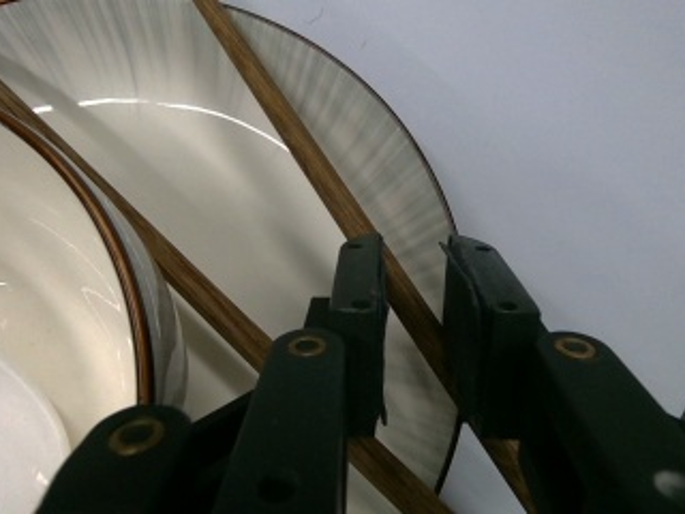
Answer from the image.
Along the camera's viewing axis, the spot at [253, 200] is 14 cm out.
The extra depth of the spot at [546, 52] over the spot at [22, 401] is 5 cm.
Looking through the camera, the spot at [435, 54] is about 16 cm away.
The spot at [465, 249] is at a depth of 9 cm.
